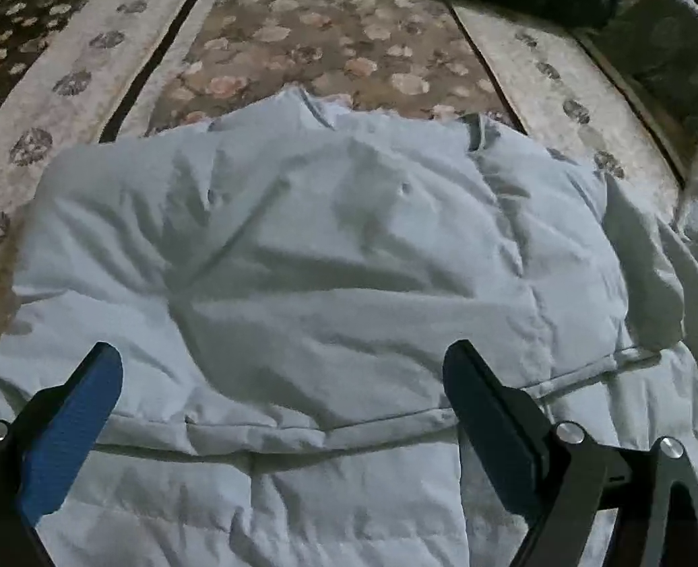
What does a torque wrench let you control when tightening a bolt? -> How much turning force is applied
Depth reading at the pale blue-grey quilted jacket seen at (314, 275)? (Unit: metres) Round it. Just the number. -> 0.20
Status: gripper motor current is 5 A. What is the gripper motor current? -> The gripper motor current is 5 A.
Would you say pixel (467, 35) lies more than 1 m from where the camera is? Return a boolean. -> False
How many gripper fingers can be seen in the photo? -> Two fingers
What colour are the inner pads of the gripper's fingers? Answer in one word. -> Blue
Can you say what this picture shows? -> A gripper with two fingers is held over a pale, puffy piece of fabric that looks like a padded jacket, lying on a flower-patterned surface.
